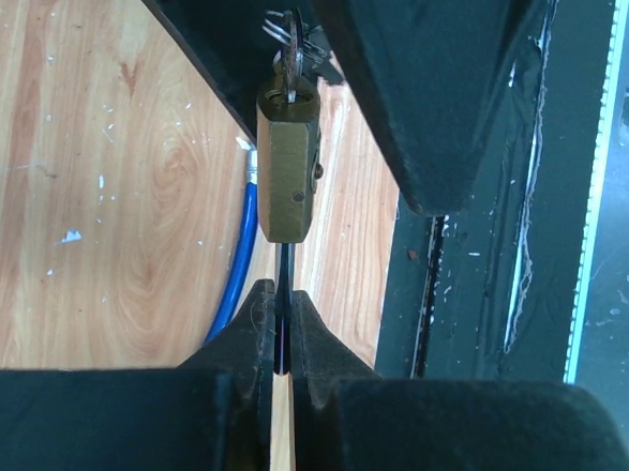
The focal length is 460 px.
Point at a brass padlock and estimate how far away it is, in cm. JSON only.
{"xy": [288, 119], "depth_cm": 8.1}
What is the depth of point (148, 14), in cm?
31.6
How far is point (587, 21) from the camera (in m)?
0.361
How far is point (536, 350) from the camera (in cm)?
36.1
